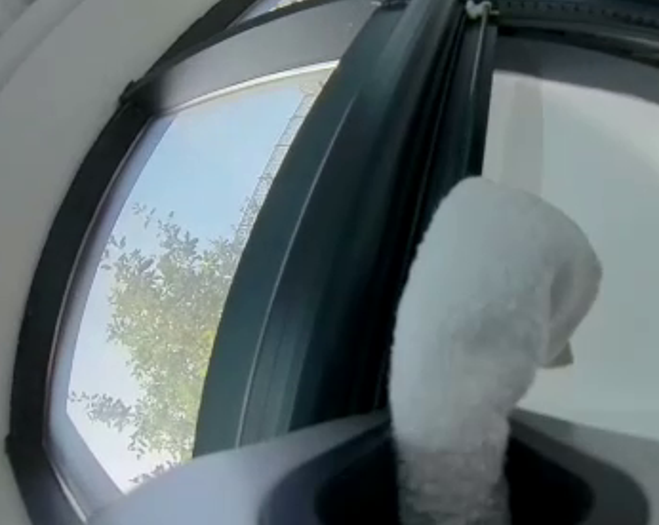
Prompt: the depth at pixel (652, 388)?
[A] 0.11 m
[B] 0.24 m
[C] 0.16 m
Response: A

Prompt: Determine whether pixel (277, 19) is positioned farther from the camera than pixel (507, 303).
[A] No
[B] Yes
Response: B

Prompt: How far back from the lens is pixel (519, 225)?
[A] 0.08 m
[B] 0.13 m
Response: A

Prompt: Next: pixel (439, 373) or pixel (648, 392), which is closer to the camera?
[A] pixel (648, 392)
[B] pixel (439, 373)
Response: B

